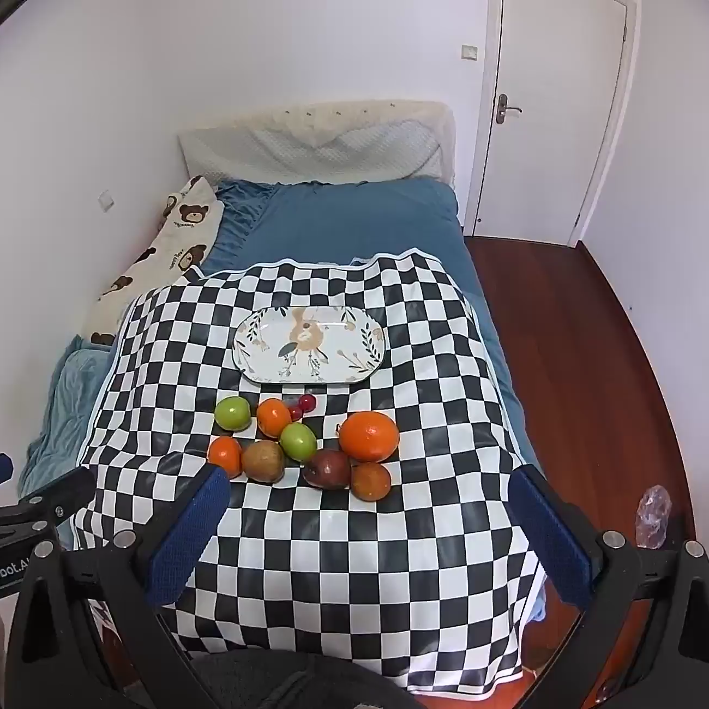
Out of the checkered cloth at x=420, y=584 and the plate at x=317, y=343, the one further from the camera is the plate.
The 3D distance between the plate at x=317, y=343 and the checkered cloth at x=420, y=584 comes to 42.6 centimeters.
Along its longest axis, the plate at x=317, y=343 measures 27.4 centimeters.
